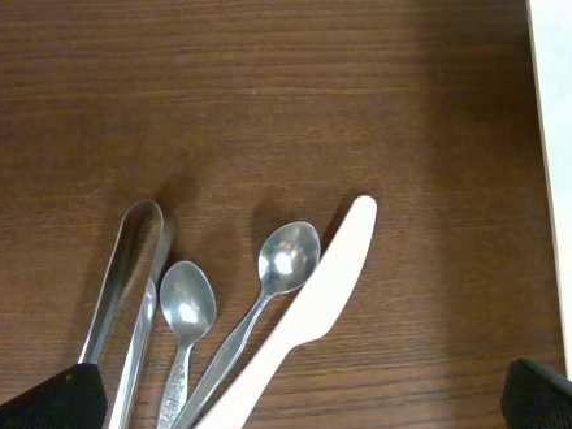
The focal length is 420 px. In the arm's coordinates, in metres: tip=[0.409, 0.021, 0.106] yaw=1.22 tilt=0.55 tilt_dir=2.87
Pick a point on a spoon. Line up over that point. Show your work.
Spoon: pixel (185, 294)
Spot straight below the gripper: (314, 325)
Gap right in the image ≈ -0.060 m
Gap up in the image ≈ 0.015 m
Image right, in the arm's axes = (cos(yaw), sin(yaw)) = (cos(1.22), sin(1.22)) = (0.344, 0.939)
Image up, in the arm's axes = (-sin(yaw), cos(yaw)) = (-0.939, 0.344)
Move = gap right × image right + gap up × image up = -0.060 × (0.344, 0.939) + 0.015 × (-0.939, 0.344) = (-0.035, -0.051) m
Goal = tip + move = (0.409, 0.021) + (-0.035, -0.051) = (0.374, -0.030) m
Distance to move = √((-0.035)² + (-0.051)²) = 0.062 m
Lined up to begin with (within 0.02 m)? 0.062 ≥ 0.02, so no
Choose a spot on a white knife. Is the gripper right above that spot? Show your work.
White knife: pixel (315, 310)
Spot straight below the gripper: (314, 325)
Gap right in the image ≈ -0.001 m
Gap up in the image ≈ 0.007 m
Image right, in the arm's axes = (cos(yaw), sin(yaw)) = (cos(1.22), sin(1.22)) = (0.344, 0.939)
Image up, in the arm's axes = (-sin(yaw), cos(yaw)) = (-0.939, 0.344)
Move = gap right × image right + gap up × image up = -0.001 × (0.344, 0.939) + 0.007 × (-0.939, 0.344) = (-0.007, 0.001) m
Goal = tip + move = (0.409, 0.021) + (-0.007, 0.001) = (0.402, 0.022) m
Distance to move = √((-0.007)² + 0.001²) = 0.007 m
Lined up (within 0.02 m)? 0.007 < 0.02, so yes
